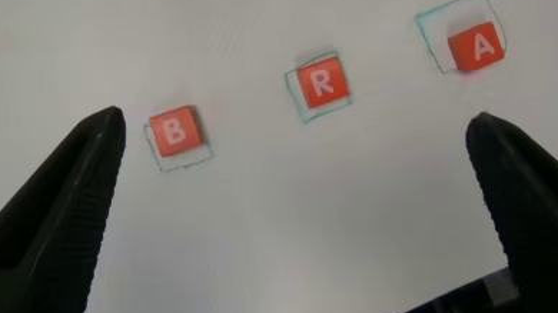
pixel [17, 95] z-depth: 32 centimetres
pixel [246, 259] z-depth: 35 centimetres
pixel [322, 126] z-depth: 34 centimetres
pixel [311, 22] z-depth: 34 centimetres
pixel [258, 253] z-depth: 35 centimetres
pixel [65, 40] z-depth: 32 centimetres
